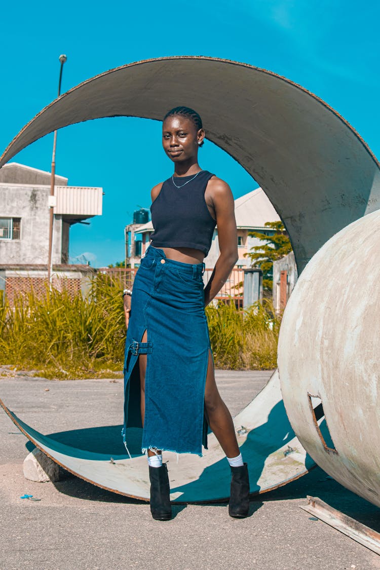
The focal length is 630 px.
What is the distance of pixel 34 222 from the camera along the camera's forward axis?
2983cm

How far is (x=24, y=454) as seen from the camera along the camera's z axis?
4258mm

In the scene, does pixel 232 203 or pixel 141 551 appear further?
pixel 232 203

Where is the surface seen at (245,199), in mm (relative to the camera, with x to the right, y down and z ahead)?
(3477, -5286, 39344)

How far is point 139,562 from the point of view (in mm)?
2490

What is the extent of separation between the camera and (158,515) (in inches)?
118

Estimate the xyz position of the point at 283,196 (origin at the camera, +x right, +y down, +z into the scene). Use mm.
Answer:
(656, -619, 4422)

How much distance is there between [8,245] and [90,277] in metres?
21.5

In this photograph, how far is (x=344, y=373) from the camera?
2.53m

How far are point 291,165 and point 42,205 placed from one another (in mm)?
26843

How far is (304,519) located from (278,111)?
7.50 feet

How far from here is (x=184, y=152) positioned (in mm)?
3232

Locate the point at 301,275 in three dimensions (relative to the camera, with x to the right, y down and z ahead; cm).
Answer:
(56, -5, 319)

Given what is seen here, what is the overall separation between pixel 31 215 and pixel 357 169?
89.9 feet

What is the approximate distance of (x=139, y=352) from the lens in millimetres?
3125

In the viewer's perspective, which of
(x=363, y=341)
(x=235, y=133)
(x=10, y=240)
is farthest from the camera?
(x=10, y=240)

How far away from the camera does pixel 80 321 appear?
882 cm

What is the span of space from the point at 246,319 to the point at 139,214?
45566 mm

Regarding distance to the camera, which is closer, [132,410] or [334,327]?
[334,327]

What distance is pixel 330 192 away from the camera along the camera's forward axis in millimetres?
4027

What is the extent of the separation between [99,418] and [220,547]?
3222 millimetres

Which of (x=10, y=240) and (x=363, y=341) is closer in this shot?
(x=363, y=341)

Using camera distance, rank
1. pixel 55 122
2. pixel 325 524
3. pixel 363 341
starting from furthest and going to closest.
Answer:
pixel 55 122
pixel 325 524
pixel 363 341
